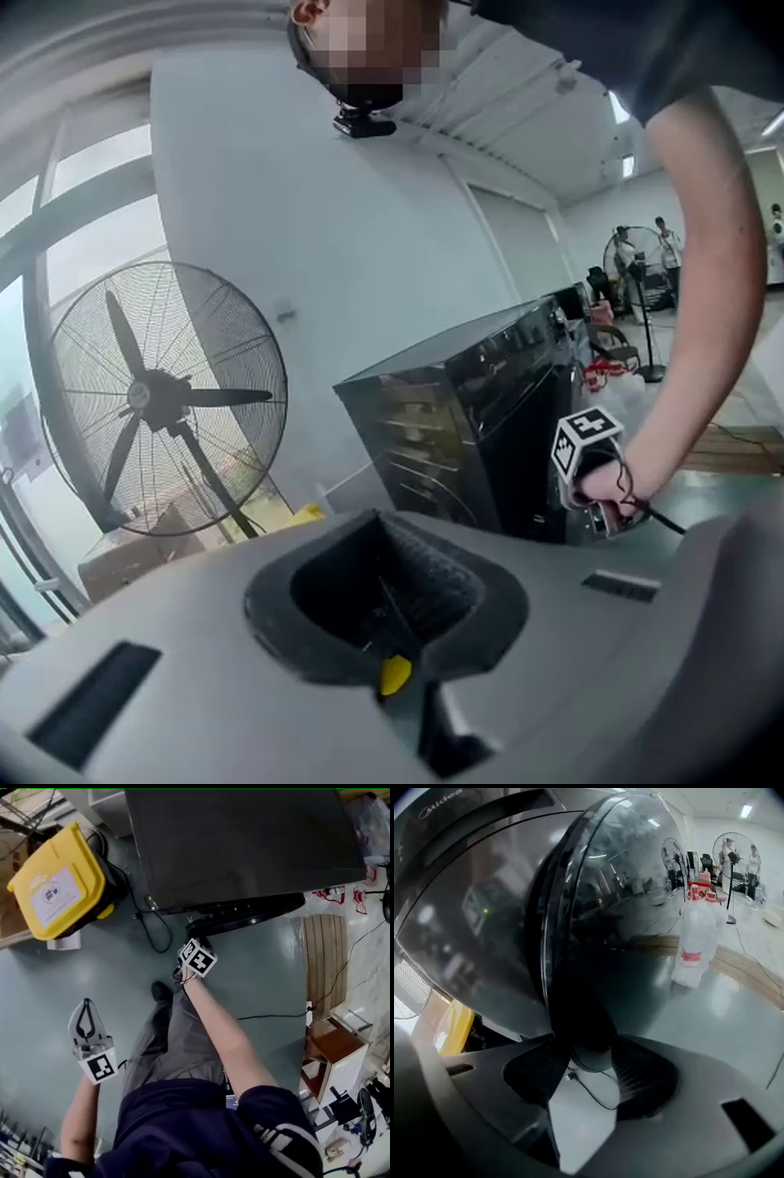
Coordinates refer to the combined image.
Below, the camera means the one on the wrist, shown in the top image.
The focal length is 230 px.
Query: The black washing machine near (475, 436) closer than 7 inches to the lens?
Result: No
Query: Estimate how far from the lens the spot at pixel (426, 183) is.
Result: 62.0 inches from the camera.
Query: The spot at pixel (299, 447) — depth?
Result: Somewhere near 40.1 inches.
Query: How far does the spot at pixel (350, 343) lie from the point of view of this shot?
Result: Estimated at 46.4 inches.
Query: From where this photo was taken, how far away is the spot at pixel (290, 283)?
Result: About 39.7 inches from the camera.
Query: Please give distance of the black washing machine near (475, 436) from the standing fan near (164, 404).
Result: 32.7 inches
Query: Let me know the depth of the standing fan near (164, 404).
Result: That's 20.1 inches.
